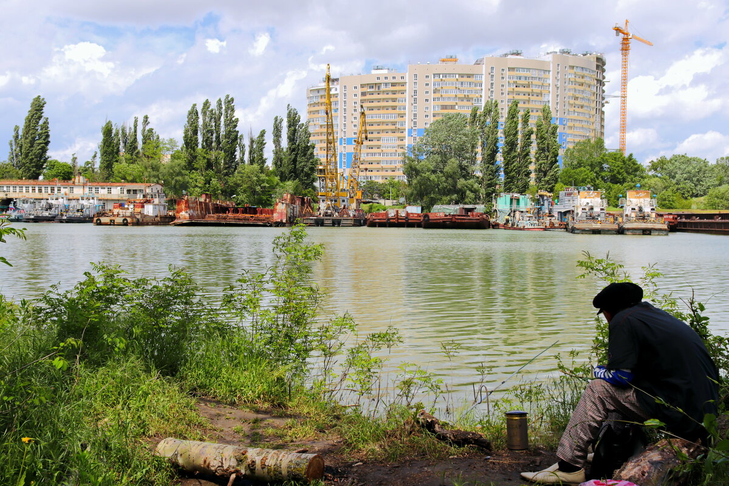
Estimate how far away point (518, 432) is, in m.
4.820
